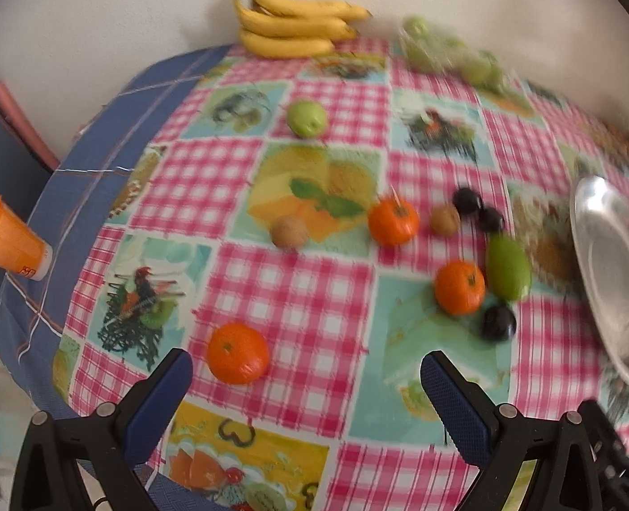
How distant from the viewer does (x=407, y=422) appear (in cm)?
14.8

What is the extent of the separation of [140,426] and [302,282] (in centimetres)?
15.1

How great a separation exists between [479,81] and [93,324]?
1.849ft

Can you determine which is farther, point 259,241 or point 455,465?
point 259,241

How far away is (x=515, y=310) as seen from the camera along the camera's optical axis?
0.173m

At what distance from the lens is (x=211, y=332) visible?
0.187 m

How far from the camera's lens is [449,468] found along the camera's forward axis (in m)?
0.127

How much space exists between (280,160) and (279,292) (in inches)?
5.23

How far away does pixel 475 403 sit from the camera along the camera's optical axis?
6.5 cm

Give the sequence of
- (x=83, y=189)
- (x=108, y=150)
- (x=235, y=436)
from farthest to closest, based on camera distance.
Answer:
(x=108, y=150) → (x=83, y=189) → (x=235, y=436)

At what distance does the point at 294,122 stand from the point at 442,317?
213 mm

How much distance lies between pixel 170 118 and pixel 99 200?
155mm

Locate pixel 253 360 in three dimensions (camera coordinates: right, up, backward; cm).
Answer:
(-3.6, -6.1, -15.1)

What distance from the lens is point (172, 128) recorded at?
0.309m

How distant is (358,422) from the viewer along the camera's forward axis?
152 millimetres

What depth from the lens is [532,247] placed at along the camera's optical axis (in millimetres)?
194

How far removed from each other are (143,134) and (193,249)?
248mm

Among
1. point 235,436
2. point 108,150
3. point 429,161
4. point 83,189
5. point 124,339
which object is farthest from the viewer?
point 108,150

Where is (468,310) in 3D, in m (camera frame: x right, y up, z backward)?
(0.102, -0.035, -0.159)

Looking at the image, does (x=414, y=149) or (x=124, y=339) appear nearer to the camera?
(x=124, y=339)

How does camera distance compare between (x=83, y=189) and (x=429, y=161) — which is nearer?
(x=429, y=161)

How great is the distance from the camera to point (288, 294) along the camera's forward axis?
0.642ft

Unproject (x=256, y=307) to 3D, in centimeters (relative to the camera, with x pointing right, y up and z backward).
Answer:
(-4.2, -3.7, -19.3)
